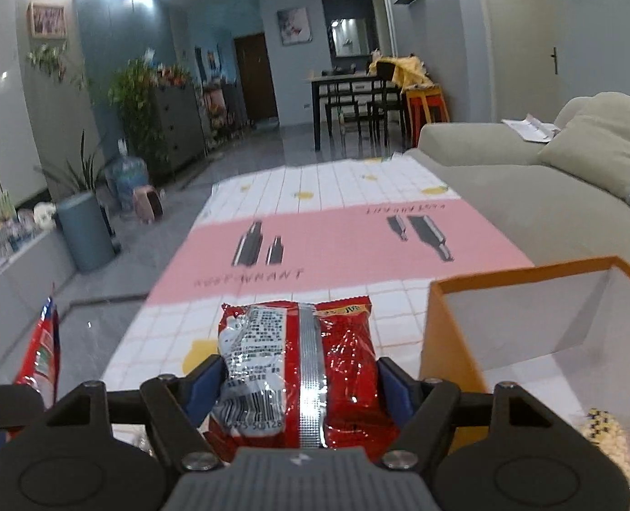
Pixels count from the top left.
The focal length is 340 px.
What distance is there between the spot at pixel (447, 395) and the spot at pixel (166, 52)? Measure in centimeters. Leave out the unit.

449.4

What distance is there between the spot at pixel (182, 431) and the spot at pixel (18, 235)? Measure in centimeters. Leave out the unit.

188.4

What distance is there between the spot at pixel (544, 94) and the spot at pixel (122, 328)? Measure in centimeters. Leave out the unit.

316.7

